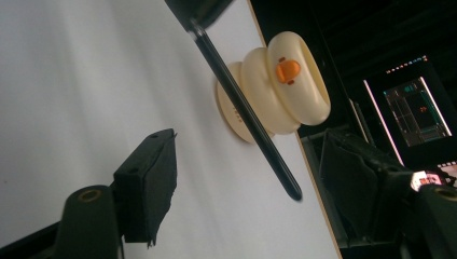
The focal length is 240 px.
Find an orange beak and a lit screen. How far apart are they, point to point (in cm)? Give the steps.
Orange beak: pixel (288, 69), depth: about 20.7 cm
Lit screen: pixel (417, 108), depth: about 145.6 cm
Gap in the image plane: about 113.7 cm
Depth gap = 145.6 - 20.7 = 124.9 cm
Straight-line distance = sqrt(gap in the image plane^2 + depth gap^2) = sqrt(113.7^2 + 124.9^2) = 168.9 cm
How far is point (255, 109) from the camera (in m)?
0.236
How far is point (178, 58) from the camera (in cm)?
22.8
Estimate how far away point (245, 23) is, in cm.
44.4
